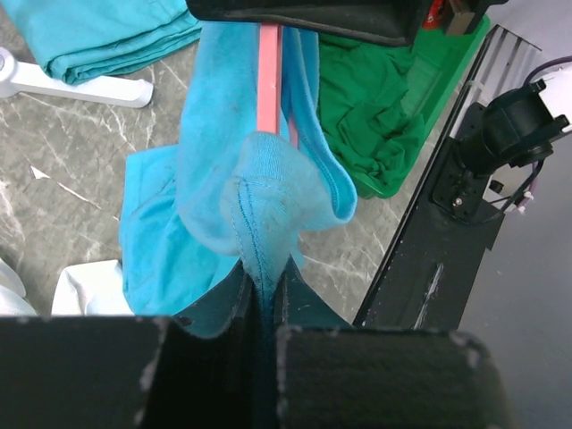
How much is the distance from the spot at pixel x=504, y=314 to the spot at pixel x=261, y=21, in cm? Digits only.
50.3

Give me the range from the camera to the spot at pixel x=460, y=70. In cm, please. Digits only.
50.0

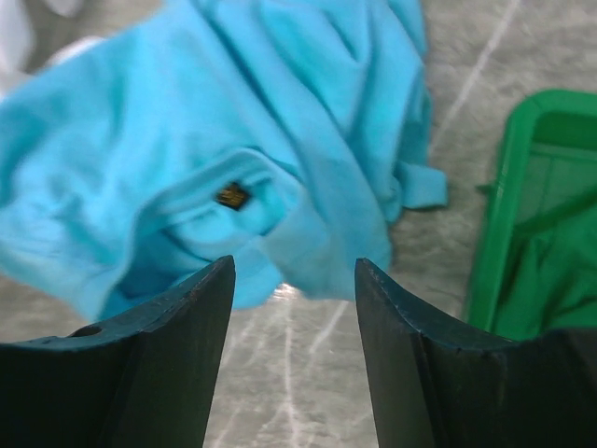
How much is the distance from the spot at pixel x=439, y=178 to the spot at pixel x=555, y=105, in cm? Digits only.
6.8

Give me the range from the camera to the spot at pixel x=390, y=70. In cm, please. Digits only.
19.5

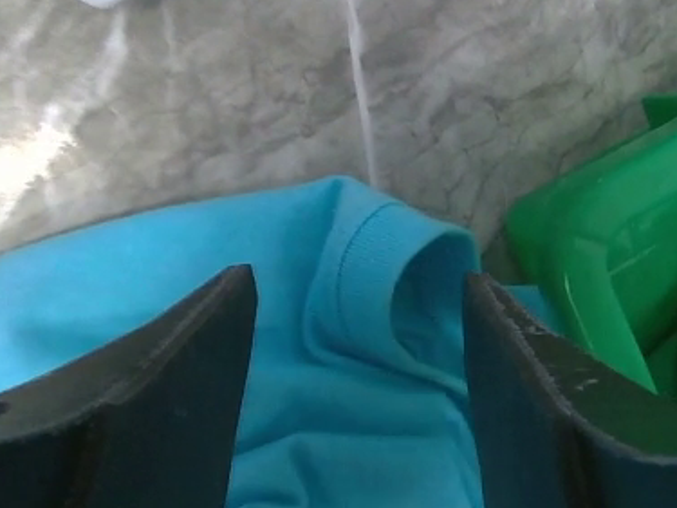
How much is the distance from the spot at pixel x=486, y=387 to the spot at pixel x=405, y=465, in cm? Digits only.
5.4

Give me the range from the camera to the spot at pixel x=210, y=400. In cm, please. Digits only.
11.4

